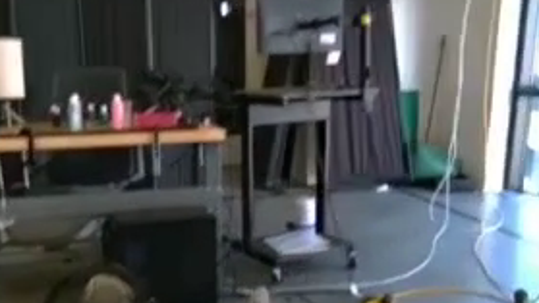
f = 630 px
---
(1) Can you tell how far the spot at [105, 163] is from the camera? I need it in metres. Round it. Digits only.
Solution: 2.8
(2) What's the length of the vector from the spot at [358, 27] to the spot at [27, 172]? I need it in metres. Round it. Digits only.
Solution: 1.7
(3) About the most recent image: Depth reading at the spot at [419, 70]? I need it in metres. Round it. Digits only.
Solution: 5.0
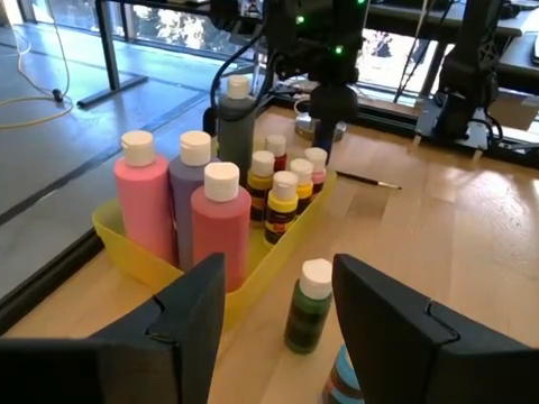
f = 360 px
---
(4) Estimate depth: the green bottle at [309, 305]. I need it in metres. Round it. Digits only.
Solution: 0.3
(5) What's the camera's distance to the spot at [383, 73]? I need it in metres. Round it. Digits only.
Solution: 3.1
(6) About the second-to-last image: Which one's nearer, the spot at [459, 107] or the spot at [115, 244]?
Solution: spot at [115, 244]
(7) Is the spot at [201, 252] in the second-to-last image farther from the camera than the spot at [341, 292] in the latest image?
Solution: Yes
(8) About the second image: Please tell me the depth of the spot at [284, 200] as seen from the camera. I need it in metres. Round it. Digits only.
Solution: 0.4
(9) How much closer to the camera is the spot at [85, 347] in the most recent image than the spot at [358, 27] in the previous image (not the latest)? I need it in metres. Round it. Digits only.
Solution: 3.2
